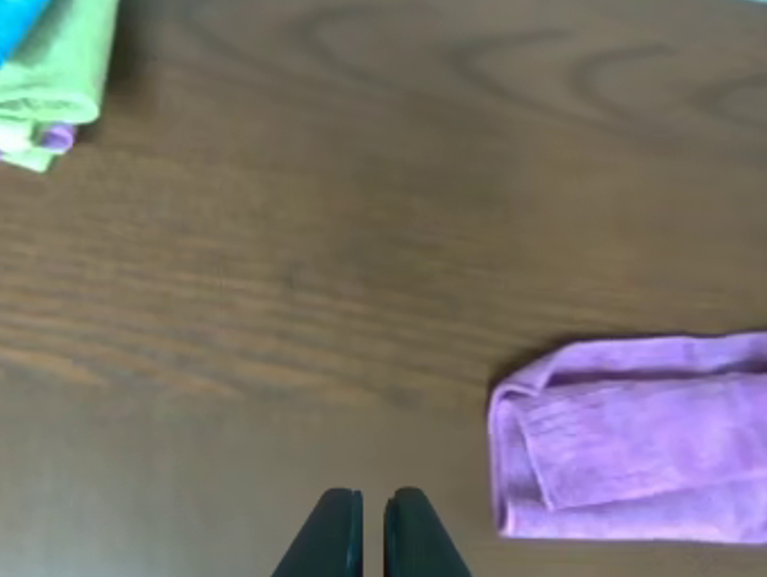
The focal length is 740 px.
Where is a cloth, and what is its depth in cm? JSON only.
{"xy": [738, 439], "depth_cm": 47.0}
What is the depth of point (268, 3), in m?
0.52
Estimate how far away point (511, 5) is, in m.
0.56
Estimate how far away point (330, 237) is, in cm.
47.7
